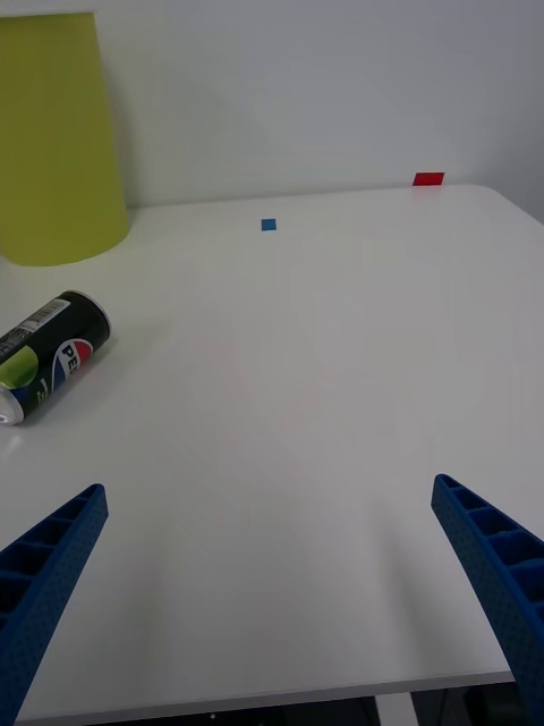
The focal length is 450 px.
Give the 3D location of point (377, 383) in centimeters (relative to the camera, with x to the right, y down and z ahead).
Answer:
(8.3, 1.3, 33.7)

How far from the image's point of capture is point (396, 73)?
564 mm

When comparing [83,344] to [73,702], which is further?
[83,344]

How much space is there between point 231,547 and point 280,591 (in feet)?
0.117

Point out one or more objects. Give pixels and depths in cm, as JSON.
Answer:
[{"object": "light green bin", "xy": [58, 136], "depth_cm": 43.6}, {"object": "can", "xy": [51, 355], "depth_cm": 31.9}]

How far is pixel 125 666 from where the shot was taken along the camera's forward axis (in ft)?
0.654

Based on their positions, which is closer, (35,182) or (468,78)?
(35,182)

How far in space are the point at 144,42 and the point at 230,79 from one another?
10.7 centimetres

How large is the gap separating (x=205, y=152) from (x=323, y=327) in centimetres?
35.8

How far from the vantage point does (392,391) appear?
330mm

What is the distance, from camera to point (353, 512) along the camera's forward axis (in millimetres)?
255

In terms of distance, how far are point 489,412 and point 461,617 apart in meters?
0.148

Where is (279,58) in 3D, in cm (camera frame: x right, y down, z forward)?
(1.5, -38.0, 54.3)

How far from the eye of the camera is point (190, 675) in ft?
0.641

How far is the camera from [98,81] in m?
0.451

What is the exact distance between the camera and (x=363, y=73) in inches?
22.07

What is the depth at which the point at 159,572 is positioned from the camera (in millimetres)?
233

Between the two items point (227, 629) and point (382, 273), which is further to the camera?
point (382, 273)
